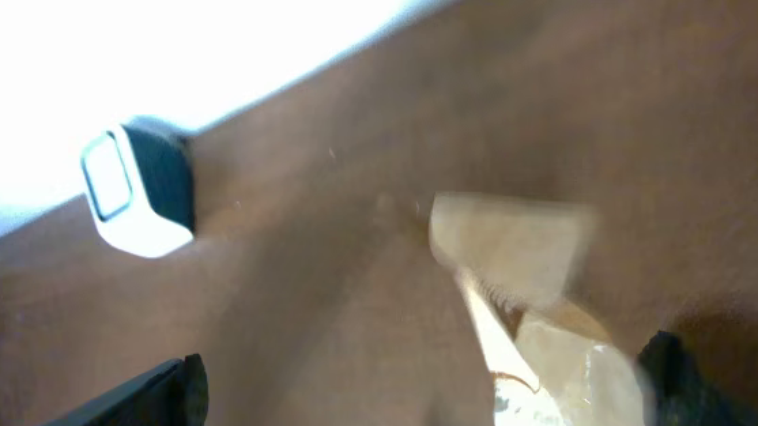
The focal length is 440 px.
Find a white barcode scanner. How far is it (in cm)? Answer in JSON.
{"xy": [134, 159], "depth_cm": 44.1}
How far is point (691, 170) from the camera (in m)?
0.249
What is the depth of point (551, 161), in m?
0.293
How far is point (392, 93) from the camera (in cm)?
38.1
